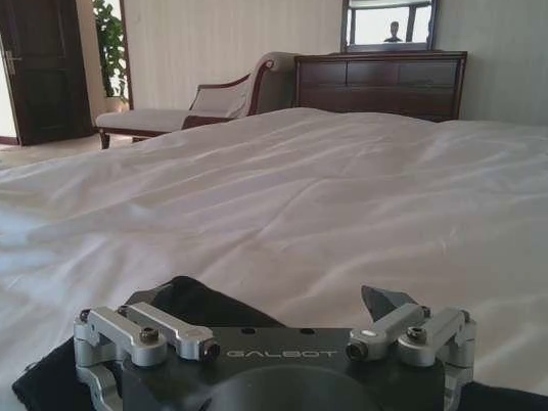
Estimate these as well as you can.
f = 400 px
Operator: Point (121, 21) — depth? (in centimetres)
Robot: 414.6 centimetres.
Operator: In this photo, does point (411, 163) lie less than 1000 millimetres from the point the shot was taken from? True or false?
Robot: True.
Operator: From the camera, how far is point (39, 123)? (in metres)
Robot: 4.298 metres.
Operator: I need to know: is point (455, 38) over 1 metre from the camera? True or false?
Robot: True.
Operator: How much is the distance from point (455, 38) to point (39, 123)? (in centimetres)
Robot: 418.3 centimetres.
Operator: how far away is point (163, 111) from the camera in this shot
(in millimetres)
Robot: 3755 millimetres.
